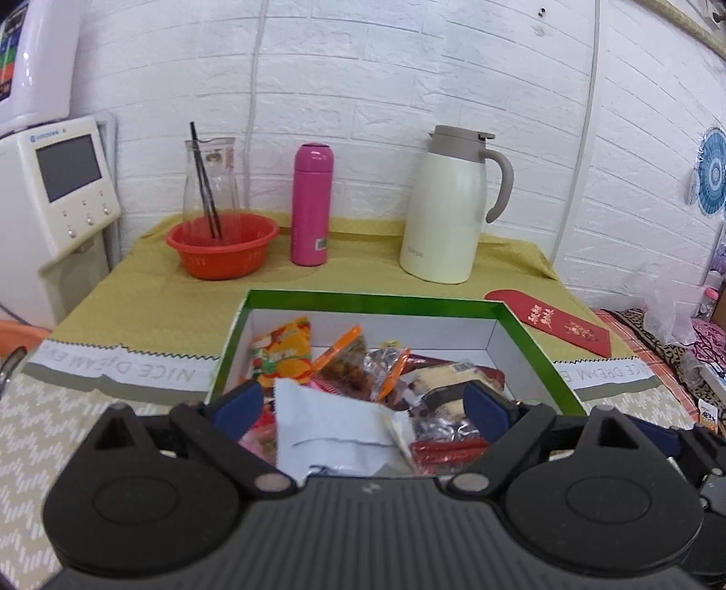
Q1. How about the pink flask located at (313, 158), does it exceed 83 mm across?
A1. No.

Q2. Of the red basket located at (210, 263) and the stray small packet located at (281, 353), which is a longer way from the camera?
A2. red basket

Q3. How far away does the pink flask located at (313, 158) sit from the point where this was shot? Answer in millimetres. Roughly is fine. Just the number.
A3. 479

